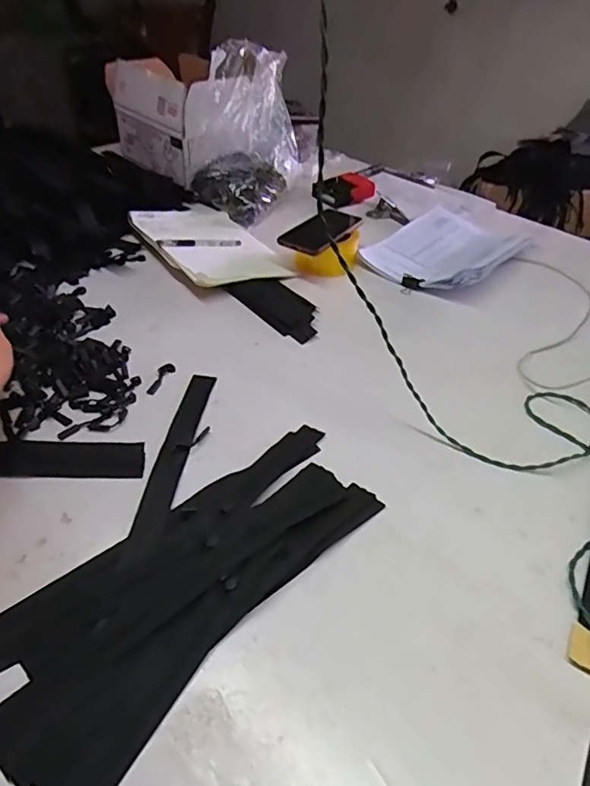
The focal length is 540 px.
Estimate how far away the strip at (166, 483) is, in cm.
57.8
